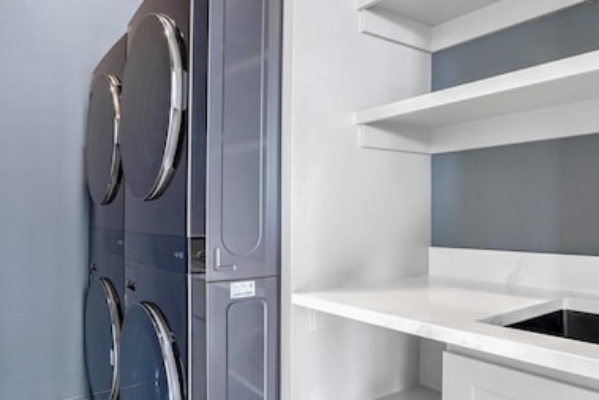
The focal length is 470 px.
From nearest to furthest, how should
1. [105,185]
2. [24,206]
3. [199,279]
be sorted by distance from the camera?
[199,279]
[105,185]
[24,206]

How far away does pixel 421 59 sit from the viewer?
1806mm

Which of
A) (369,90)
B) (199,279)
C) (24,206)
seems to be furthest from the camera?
(24,206)

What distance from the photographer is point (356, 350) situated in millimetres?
1539

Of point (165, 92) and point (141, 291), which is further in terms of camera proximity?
point (141, 291)

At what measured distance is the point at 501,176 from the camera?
5.24ft

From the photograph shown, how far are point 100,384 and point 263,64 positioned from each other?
68.4 inches

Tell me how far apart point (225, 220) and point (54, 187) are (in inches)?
65.7

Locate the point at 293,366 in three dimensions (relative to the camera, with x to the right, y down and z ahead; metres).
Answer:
(-0.02, 0.50, 1.40)

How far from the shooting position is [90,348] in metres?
2.44

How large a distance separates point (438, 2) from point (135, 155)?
116 cm

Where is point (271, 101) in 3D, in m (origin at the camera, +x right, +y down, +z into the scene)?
(-0.08, -0.30, 1.44)

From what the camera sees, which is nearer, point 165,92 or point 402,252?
point 165,92

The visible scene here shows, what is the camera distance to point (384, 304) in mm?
1189

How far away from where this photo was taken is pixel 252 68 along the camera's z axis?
1.40m

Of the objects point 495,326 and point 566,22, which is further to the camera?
point 566,22

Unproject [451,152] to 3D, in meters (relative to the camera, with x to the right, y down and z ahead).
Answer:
(0.58, -0.18, 1.76)

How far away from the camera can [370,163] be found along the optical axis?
1.62 metres

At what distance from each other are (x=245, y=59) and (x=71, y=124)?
5.36 feet

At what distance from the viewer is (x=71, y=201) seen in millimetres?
2625

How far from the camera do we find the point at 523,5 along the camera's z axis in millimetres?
1519

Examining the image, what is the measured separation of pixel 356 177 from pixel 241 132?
1.42ft

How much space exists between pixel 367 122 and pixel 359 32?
315 millimetres
